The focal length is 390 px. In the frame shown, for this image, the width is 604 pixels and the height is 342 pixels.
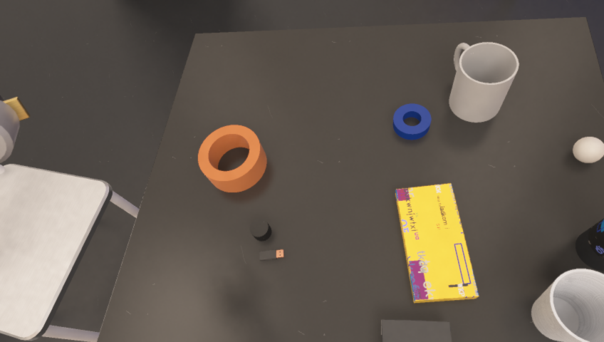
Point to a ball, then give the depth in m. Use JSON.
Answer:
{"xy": [588, 149], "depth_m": 0.600}

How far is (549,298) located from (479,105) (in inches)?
12.61

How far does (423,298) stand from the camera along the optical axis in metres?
0.557

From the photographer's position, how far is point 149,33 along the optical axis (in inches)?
82.56

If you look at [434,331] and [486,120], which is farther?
[486,120]

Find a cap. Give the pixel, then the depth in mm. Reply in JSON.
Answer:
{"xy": [261, 229], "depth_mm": 644}

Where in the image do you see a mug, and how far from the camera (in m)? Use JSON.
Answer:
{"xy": [483, 68], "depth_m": 0.690}

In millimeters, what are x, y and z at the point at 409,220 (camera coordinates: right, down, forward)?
(168, 77, 612)

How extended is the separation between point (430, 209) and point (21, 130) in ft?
6.780

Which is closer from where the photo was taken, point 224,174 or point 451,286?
point 451,286

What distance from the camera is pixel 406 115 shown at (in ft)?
2.335

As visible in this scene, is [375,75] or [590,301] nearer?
[590,301]

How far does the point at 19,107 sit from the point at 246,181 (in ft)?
1.237

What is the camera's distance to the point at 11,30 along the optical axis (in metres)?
2.315

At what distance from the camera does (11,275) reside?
1.045m

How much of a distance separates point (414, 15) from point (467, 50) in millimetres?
1338

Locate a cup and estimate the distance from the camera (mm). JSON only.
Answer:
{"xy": [572, 308], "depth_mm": 537}

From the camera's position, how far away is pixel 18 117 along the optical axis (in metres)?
0.358

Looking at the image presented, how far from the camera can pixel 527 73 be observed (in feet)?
2.370

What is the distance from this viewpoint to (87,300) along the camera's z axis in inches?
57.83

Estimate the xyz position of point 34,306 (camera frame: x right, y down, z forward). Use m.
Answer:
(-0.675, 0.342, 0.993)
